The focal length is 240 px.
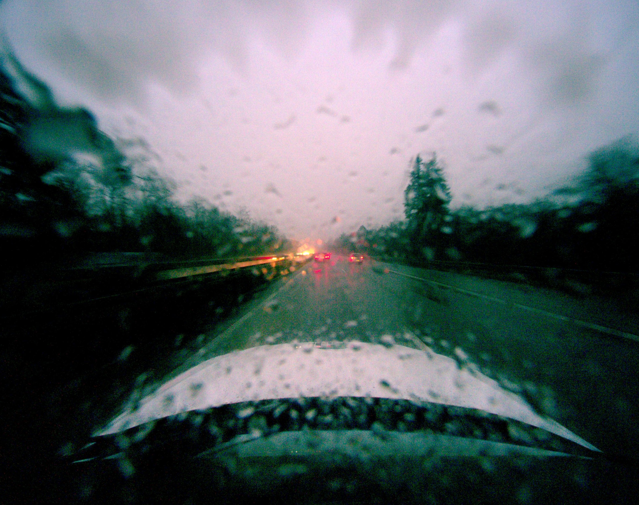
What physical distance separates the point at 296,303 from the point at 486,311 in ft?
16.6

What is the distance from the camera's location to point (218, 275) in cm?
879

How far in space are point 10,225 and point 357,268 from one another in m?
37.1

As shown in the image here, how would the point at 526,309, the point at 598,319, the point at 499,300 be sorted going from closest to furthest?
the point at 598,319 → the point at 526,309 → the point at 499,300

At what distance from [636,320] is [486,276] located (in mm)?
9154

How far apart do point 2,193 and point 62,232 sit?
30.8 m

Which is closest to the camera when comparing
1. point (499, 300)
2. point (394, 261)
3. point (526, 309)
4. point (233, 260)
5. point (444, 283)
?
point (526, 309)

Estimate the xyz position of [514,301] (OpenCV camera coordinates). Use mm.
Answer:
(5480, 1428, 6859)

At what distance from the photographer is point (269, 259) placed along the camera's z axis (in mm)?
18352

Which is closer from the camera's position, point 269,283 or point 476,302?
point 476,302

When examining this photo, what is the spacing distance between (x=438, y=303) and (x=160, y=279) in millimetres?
7619

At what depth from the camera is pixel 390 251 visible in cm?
3342

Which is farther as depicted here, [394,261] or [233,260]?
[394,261]

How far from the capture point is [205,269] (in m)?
8.77

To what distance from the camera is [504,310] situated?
606 cm

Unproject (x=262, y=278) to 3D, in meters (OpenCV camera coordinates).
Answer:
(-2.92, 1.27, 11.36)

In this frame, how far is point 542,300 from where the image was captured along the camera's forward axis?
22.8 ft

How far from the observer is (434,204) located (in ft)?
209

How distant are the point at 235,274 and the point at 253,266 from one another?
13.4 ft

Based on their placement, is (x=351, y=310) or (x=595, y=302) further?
(x=595, y=302)

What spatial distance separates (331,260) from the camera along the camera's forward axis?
90.5ft

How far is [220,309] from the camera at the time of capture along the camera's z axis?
21.3 ft

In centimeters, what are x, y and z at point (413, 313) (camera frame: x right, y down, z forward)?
(222, 151, 591)
